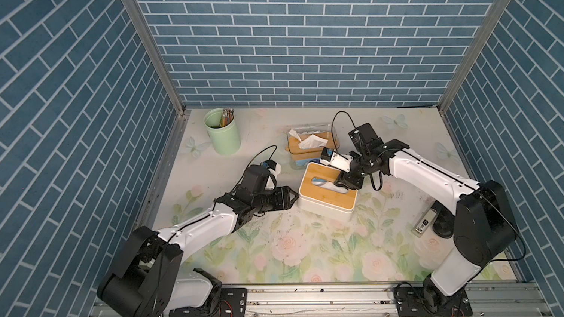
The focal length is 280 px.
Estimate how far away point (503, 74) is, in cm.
90.8
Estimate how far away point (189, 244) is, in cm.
48.2
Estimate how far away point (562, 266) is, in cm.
70.4
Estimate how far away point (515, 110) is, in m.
0.850
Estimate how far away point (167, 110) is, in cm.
117.7
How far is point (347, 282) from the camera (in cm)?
79.6
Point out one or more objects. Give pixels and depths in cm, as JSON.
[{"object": "bundle of coloured pencils", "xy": [227, 114], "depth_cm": 96.0}, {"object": "green pencil cup", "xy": [225, 139], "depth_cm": 98.3}, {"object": "small grey remote device", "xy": [421, 227], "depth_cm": 86.0}, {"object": "aluminium mounting rail", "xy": [513, 302], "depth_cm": 77.2}]
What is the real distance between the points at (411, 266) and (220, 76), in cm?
96.6
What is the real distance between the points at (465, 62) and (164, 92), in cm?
122.1
